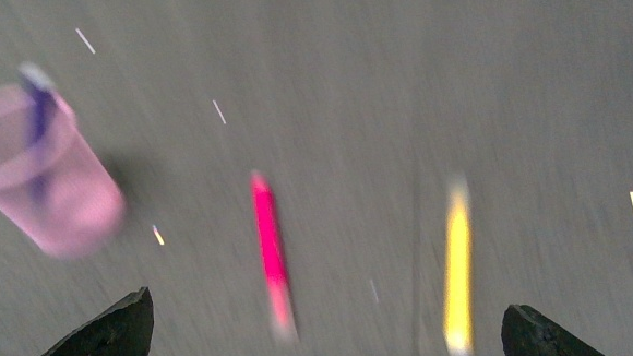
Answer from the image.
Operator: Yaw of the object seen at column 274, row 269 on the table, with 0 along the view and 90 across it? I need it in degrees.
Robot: Approximately 8 degrees.
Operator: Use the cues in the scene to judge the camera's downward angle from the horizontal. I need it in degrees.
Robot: Approximately 57 degrees.
